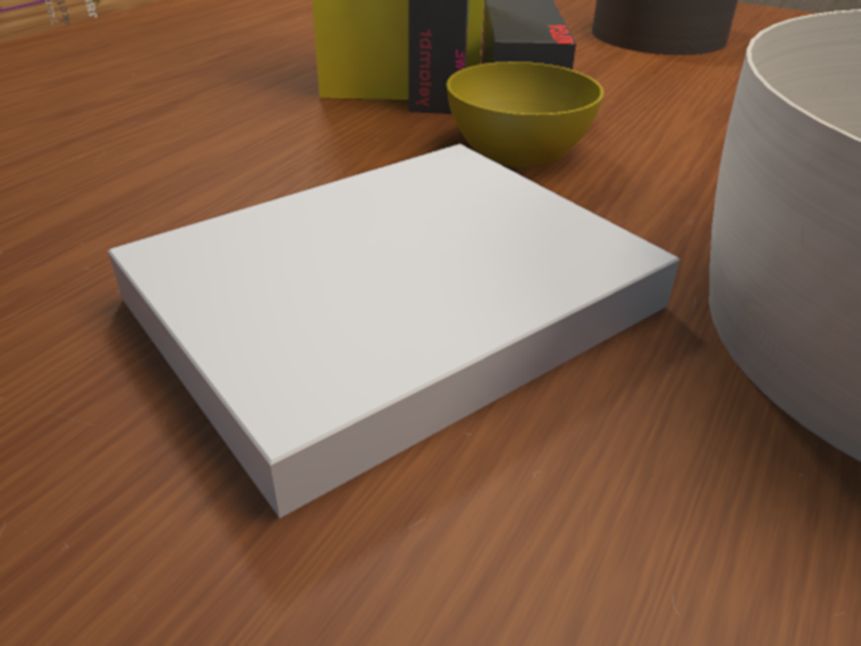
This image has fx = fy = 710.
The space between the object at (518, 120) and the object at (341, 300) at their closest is 0.8 inches.
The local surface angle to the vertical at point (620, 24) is 0°.
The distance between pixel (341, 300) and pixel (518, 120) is 6.3 inches.
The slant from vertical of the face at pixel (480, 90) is 20°.
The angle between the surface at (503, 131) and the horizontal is 74°.
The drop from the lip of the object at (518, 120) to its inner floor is 1.2 inches.
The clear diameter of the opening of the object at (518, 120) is 3.2 inches.
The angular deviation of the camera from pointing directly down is 53°.
